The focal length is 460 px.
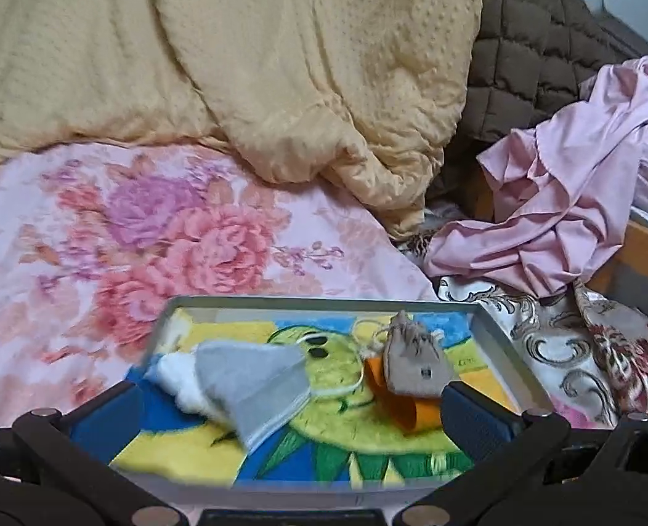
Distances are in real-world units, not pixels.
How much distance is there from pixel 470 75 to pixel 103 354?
2.339 feet

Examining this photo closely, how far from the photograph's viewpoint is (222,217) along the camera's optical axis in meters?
0.63

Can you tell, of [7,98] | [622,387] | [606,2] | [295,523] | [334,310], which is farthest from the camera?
[606,2]

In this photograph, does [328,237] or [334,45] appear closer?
[328,237]

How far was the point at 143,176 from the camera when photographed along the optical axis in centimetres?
61.3

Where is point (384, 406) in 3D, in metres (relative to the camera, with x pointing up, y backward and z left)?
(-0.129, -0.399, -0.056)

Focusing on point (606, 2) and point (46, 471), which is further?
point (606, 2)

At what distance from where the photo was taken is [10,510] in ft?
0.17

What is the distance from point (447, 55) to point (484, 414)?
2.421 ft

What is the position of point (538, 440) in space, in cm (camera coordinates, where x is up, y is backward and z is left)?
(-3.6, -8.2, -4.4)

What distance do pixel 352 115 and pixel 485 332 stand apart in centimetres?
44.9

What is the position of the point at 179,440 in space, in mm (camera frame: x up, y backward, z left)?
(-141, -334, 113)

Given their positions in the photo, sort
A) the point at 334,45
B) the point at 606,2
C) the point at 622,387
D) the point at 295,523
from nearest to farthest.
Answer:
1. the point at 295,523
2. the point at 622,387
3. the point at 334,45
4. the point at 606,2

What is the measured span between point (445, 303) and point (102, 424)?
465mm

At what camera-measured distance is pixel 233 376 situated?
0.36 meters

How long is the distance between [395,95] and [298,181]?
0.783 feet

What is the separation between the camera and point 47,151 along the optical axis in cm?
58.2

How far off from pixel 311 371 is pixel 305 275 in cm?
18.4

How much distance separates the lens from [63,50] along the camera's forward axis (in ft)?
2.06

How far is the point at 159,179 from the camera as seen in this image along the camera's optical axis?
0.62 metres

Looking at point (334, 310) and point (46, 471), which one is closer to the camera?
point (46, 471)

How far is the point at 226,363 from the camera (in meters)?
0.37

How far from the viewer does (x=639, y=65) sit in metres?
0.62
